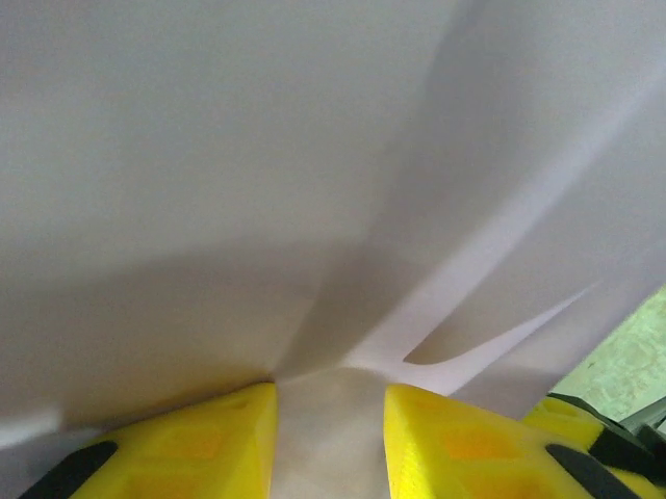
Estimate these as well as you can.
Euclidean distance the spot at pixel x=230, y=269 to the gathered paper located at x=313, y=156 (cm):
2.4
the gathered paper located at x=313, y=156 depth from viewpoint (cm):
6.9
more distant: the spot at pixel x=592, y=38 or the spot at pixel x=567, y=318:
spot at pixel x=567, y=318
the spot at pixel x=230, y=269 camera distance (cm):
7.0
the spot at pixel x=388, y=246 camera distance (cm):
8.7
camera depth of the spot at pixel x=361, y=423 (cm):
10.5
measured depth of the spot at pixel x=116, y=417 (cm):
7.3
